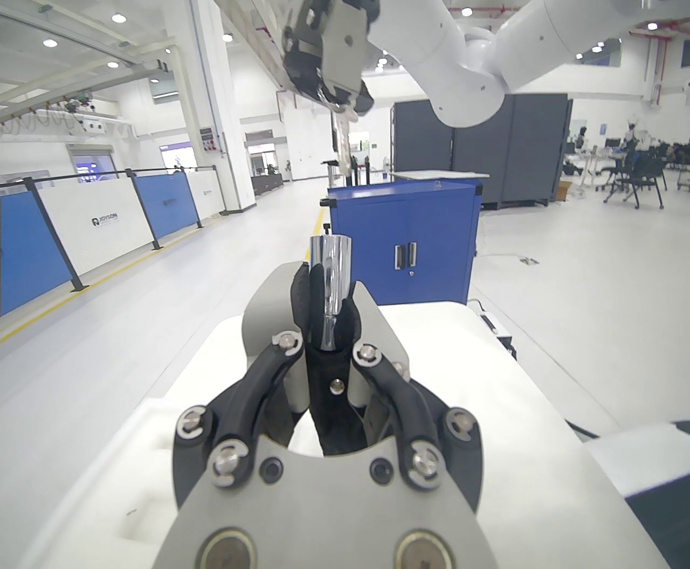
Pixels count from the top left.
the blue cabinet at pixel x=404, y=243 distance from viewpoint = 1.12 m
the chrome cylinder at pixel x=329, y=280 distance from viewpoint = 0.11 m
point x=547, y=136 distance from viewpoint = 3.49 m
point x=166, y=461 distance from viewpoint = 0.30 m
point x=134, y=554 distance from viewpoint = 0.21 m
point x=574, y=254 distance from viewpoint = 2.34 m
closer to camera (point x=244, y=210 vs point x=151, y=50) = Point x=151, y=50
depth at point x=219, y=222 = 5.65 m
